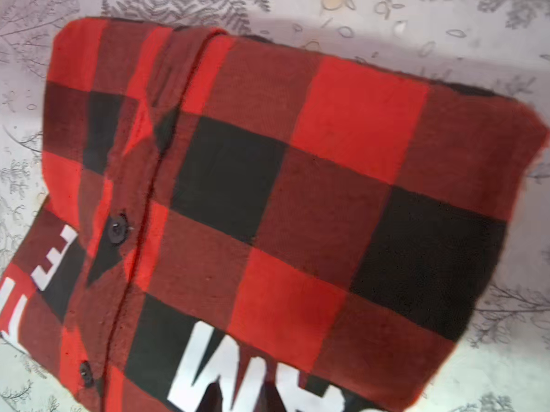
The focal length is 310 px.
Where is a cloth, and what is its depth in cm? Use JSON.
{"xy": [268, 228], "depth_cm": 13.3}
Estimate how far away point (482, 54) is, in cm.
13.6
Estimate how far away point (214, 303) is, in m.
0.142
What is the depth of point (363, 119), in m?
0.120
